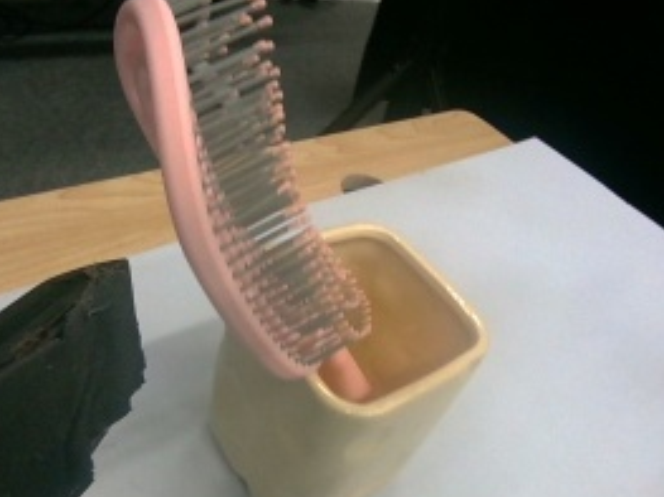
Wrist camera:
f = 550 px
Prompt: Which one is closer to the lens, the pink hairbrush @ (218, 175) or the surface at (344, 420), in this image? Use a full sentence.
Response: Between the surface at (344, 420) and the pink hairbrush @ (218, 175), the nearer to the camera turns out to be the pink hairbrush @ (218, 175).

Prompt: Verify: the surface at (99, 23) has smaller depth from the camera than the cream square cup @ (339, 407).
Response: No

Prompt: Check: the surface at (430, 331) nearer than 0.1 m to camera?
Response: No

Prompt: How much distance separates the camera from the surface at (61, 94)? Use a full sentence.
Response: From where the picture was taken, the surface at (61, 94) is about 1.51 m away.

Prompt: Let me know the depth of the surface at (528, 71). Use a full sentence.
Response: The scene depth at the surface at (528, 71) is 1.27 m.

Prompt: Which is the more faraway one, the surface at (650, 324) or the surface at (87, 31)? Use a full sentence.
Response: Between the surface at (650, 324) and the surface at (87, 31), the greater distance from the camera belongs to the surface at (87, 31).

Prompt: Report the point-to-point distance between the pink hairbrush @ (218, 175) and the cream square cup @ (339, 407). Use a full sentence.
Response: The real-world distance between the pink hairbrush @ (218, 175) and the cream square cup @ (339, 407) is approximately 0.09 m.

